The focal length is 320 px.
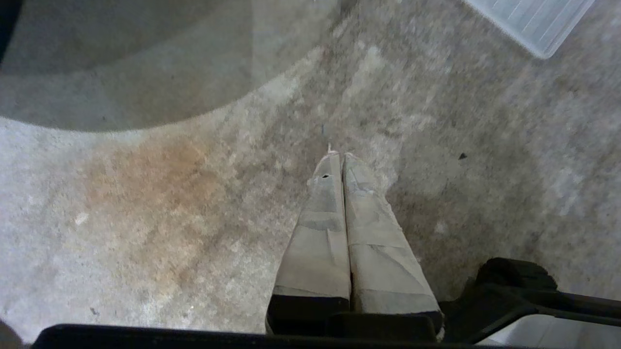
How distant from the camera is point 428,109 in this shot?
0.55 metres

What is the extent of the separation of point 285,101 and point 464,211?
0.37 meters

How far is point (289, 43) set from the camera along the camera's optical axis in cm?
53.8

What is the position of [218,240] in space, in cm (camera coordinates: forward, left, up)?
(55.9, 16.4, -10.9)

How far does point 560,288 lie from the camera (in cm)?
56.2

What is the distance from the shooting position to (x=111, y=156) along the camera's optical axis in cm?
55.1

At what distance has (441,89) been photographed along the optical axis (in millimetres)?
543

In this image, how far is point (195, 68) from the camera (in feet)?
1.78

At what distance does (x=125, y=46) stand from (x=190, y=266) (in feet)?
1.32

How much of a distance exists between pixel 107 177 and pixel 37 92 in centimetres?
19.1

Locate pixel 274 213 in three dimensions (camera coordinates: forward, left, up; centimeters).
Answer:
(55.6, 6.4, -6.0)

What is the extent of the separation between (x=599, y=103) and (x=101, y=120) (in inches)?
34.42

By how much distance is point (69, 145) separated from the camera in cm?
55.1

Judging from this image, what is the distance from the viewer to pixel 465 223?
21.93 inches

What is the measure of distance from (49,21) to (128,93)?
18.2cm

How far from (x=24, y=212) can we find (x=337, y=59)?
0.62 metres

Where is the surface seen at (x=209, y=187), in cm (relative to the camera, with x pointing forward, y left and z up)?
(55.3, 17.8, -1.5)

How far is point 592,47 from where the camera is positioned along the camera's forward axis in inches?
21.17
